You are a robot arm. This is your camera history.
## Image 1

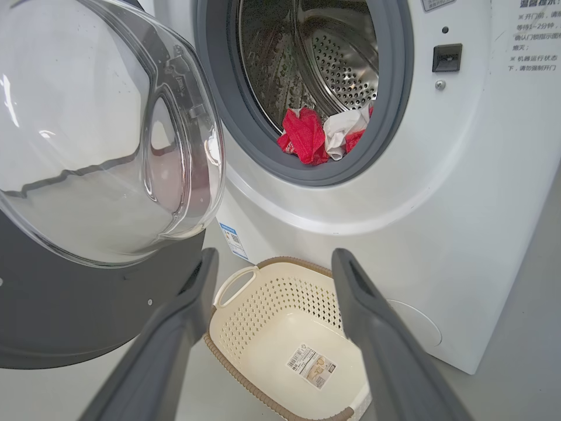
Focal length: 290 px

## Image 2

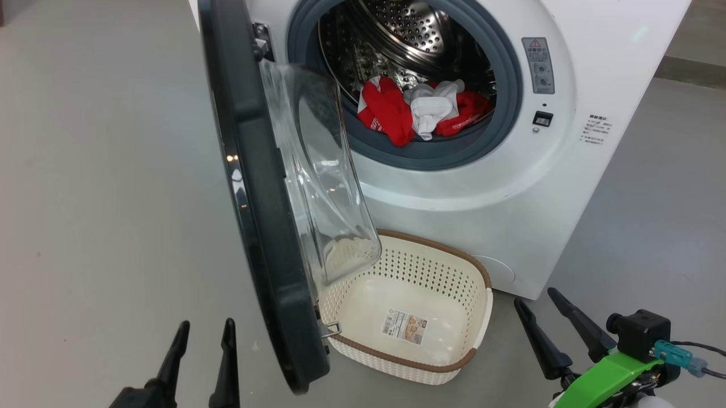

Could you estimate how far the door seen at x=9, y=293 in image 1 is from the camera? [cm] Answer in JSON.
{"estimate_cm": 20.2}

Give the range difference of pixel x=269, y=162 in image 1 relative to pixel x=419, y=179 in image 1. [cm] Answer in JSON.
{"estimate_cm": 17.5}

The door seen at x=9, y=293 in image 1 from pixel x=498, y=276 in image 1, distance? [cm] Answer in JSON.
{"estimate_cm": 46.5}

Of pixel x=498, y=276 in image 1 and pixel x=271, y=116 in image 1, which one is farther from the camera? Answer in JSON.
{"estimate": "pixel x=271, y=116 in image 1"}

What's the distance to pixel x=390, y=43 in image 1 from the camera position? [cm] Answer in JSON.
{"estimate_cm": 28.6}

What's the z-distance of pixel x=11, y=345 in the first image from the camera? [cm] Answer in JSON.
{"estimate_cm": 20.3}

